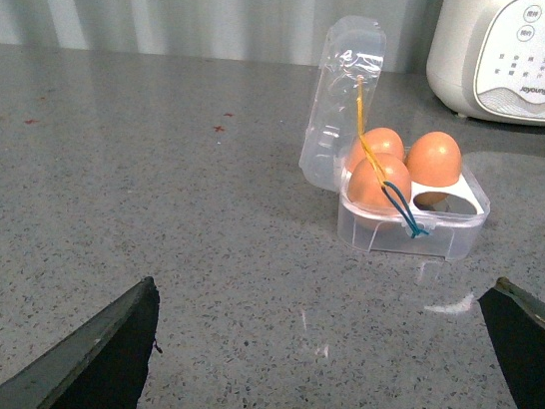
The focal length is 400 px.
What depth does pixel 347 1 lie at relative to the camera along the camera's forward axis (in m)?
0.665

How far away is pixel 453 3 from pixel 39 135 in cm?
49.3

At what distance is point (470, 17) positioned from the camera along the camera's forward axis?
44.0 cm

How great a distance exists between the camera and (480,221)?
245mm

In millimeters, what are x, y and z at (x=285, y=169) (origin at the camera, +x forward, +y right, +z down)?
(365, 13, -32)

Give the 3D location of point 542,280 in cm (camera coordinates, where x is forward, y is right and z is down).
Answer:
(24.7, 17.3, 4.9)

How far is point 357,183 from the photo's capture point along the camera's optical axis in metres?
0.257

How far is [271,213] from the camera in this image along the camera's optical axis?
301 millimetres

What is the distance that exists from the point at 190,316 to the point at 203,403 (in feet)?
0.166

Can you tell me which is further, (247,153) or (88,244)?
(247,153)

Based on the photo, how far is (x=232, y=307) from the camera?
0.722 ft

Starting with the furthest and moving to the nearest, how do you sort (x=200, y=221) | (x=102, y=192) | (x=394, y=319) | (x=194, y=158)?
(x=194, y=158)
(x=102, y=192)
(x=200, y=221)
(x=394, y=319)

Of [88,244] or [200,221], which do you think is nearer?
[88,244]

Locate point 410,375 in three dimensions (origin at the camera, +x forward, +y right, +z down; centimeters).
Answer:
(18.7, 6.6, 8.2)

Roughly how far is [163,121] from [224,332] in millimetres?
315

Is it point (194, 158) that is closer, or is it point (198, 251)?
point (198, 251)

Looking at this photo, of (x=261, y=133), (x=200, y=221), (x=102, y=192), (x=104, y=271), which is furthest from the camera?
(x=261, y=133)

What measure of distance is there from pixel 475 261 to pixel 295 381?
0.504 ft

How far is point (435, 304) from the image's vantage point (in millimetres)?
227

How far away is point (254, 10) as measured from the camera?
690 millimetres

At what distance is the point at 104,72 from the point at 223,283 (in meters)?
0.525

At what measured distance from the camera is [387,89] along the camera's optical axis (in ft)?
2.000

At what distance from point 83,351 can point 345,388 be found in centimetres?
14.0
